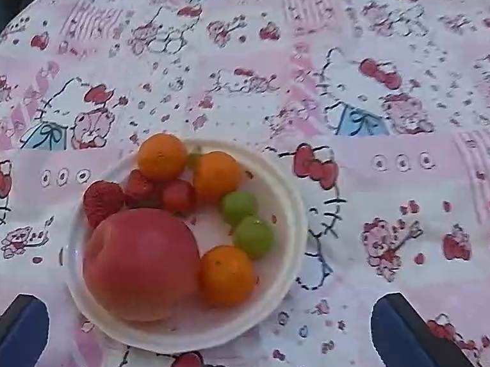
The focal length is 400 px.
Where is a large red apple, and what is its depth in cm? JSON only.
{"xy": [141, 261], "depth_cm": 24.8}
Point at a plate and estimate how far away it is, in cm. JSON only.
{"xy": [194, 327], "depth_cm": 27.2}
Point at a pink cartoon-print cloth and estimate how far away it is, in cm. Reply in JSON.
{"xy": [479, 145], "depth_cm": 30.5}
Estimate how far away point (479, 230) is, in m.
0.264
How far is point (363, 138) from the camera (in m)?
0.341
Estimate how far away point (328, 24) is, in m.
0.466
